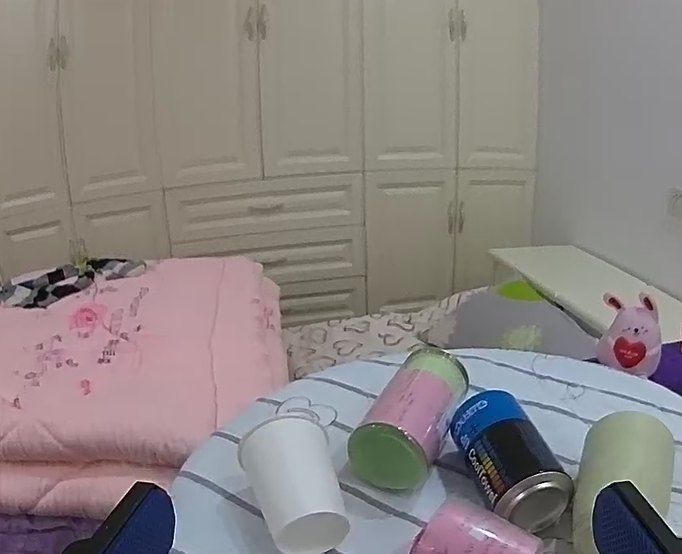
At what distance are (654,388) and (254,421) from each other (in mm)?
435

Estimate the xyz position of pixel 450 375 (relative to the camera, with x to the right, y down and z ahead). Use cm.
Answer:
(9.6, 8.7, 43.5)

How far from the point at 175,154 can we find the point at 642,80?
1.68 meters

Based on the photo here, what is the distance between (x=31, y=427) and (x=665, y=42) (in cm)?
188.8

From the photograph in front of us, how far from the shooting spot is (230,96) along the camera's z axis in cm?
181.6

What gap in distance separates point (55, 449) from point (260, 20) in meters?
1.62

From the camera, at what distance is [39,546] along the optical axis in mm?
725

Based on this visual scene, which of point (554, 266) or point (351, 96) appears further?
point (351, 96)

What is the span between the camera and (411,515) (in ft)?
1.13

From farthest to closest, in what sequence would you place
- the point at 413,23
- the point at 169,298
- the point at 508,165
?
the point at 508,165 → the point at 413,23 → the point at 169,298

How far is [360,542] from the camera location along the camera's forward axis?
0.32 meters

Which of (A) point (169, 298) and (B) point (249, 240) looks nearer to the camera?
(A) point (169, 298)

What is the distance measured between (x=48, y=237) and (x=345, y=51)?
1.38 meters

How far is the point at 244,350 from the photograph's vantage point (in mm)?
1050

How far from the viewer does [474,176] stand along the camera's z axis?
6.795ft

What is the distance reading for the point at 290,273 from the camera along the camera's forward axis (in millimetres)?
2056

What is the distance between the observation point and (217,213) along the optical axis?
1.94 meters

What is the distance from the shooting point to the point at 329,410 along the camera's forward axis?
47.9 centimetres

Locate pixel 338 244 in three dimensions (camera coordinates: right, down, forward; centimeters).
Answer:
(-0.9, -13.4, 205.9)

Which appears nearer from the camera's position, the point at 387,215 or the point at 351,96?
the point at 351,96

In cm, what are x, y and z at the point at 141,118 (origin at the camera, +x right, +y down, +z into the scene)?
(-76.4, -61.8, 177.7)

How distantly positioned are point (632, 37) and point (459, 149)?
2.836 ft

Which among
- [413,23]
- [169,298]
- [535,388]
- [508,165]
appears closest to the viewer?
[535,388]
